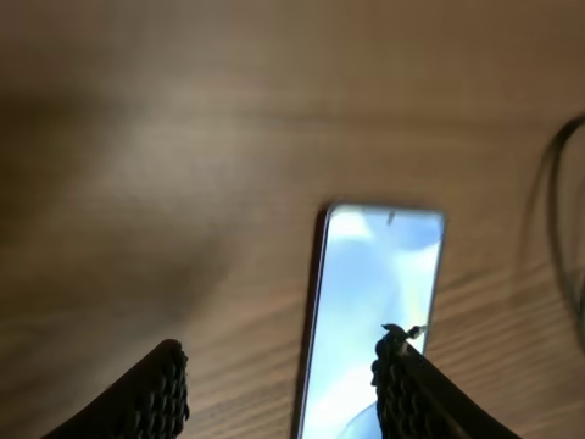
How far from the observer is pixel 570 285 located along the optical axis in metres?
0.296

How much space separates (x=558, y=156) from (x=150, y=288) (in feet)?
0.871

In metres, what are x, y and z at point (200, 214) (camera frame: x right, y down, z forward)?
(-0.041, -0.002, 0.172)

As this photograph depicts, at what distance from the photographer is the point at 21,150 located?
0.140 m

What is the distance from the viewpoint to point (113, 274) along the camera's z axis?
16.0 centimetres

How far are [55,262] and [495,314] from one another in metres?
0.258

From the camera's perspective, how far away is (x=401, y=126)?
21.1cm

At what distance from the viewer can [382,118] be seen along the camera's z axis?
205mm

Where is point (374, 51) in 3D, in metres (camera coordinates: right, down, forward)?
(0.040, -0.083, 0.197)

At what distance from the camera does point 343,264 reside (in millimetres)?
198

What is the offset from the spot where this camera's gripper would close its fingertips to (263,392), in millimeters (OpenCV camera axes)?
(-8, 54, 105)

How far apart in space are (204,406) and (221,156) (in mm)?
119

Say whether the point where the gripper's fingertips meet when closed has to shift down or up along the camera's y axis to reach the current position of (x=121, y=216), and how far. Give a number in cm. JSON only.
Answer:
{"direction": "up", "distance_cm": 3.5}

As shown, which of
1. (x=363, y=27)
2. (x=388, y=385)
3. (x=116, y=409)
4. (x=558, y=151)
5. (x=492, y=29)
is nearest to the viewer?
(x=116, y=409)

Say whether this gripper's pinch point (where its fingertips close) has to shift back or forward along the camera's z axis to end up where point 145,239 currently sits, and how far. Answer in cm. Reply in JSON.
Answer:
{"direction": "forward", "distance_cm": 6.9}

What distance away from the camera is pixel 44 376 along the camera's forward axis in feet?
0.507

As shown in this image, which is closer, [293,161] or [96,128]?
[96,128]

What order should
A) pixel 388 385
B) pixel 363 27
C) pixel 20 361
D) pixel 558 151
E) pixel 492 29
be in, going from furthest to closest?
1. pixel 558 151
2. pixel 492 29
3. pixel 363 27
4. pixel 20 361
5. pixel 388 385

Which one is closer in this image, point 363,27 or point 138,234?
point 138,234

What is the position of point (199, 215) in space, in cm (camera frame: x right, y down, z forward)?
(-4.1, -0.2, 17.2)

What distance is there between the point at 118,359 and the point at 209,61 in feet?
0.436

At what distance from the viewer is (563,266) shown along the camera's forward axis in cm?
28.9

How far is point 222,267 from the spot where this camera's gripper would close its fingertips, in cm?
9.0

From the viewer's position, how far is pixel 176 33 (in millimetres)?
157

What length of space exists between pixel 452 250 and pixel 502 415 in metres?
0.139

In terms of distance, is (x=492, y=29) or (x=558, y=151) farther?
(x=558, y=151)
